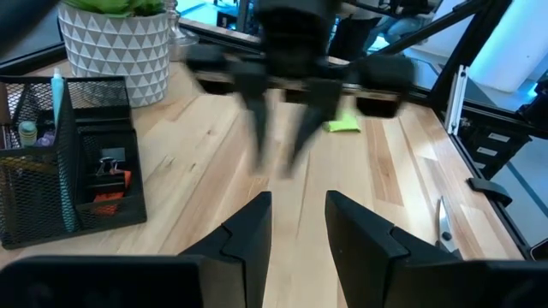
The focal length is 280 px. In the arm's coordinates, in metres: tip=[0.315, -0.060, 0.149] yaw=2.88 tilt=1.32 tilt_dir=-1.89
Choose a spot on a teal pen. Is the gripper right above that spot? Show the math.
Teal pen: pixel (58, 94)
Spot straight below the gripper: below the picture
Gap right in the picture ≈ -0.188 m
Gap up in the picture ≈ 0.140 m
Picture right, in the arm's axes = (cos(yaw), sin(yaw)) = (cos(2.88), sin(2.88)) = (-0.966, 0.259)
Picture up, in the arm's axes = (-sin(yaw), cos(yaw)) = (-0.259, -0.966)
Move = gap right × picture right + gap up × picture up = -0.188 × (-0.966, 0.259) + 0.140 × (-0.259, -0.966) = (0.145, -0.184) m
Target = tip + move = (0.315, -0.060) + (0.145, -0.184) = (0.460, -0.244) m
Length of the move = √(0.145² + (-0.184)²) = 0.234 m
Lined up (within 0.02 m)? 0.234 ≥ 0.02, so no
